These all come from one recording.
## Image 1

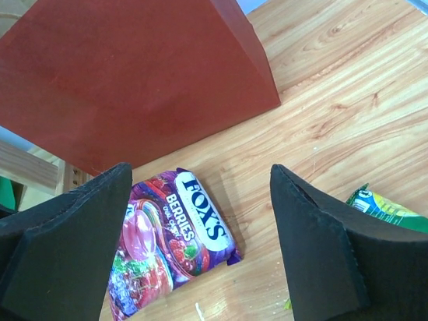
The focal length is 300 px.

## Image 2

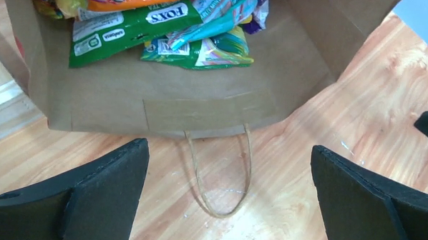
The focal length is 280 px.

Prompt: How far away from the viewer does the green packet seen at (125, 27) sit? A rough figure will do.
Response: The camera is 28 centimetres from the green packet seen at (125, 27).

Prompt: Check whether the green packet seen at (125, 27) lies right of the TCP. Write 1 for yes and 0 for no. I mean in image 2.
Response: 0

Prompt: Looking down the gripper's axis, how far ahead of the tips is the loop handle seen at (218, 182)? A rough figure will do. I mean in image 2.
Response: The loop handle seen at (218, 182) is 6 centimetres ahead.

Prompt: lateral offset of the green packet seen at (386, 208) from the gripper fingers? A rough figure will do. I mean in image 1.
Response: It comes to 15 centimetres right.

